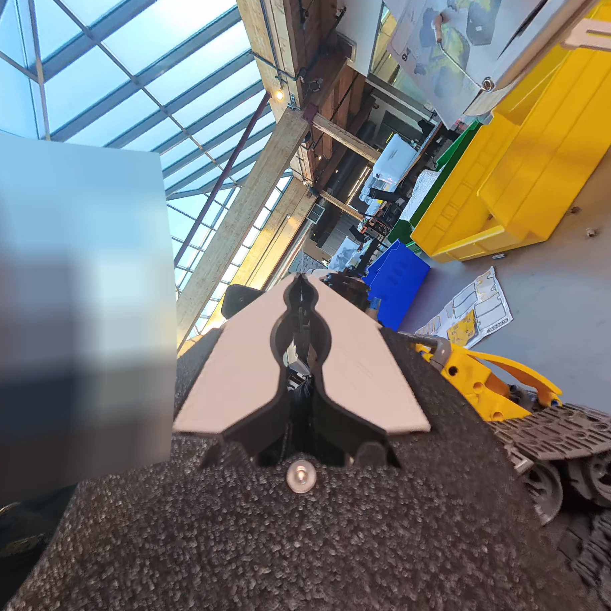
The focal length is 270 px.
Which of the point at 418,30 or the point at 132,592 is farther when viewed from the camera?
the point at 418,30

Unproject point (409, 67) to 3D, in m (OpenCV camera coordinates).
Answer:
(0.124, -0.284, 0.319)

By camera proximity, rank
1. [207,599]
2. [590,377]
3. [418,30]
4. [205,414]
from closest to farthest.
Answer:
[207,599] → [205,414] → [590,377] → [418,30]

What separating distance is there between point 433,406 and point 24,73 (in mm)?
5517

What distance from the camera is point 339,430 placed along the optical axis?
7.2cm

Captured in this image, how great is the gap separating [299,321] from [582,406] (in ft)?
0.512

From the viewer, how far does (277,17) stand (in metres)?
3.544

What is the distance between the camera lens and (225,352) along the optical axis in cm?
8.5

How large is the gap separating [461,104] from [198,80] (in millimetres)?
6266

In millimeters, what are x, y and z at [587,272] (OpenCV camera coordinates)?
(250, -29, 239)

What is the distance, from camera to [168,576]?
4.0 cm

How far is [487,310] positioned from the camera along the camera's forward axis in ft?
1.106

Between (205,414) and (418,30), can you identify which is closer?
(205,414)

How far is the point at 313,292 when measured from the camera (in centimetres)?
11.9

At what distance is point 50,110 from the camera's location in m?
3.975

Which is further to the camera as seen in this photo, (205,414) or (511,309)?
(511,309)

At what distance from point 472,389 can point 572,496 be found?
6.2 cm

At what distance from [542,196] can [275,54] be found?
558.8 cm

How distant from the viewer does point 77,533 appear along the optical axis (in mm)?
48

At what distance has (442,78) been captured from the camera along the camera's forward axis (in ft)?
0.966

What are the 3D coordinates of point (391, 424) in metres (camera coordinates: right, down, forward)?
(0.021, 0.029, 0.065)

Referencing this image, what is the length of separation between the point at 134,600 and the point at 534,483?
6.30 inches

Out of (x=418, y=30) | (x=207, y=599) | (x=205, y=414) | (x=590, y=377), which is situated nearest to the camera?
(x=207, y=599)
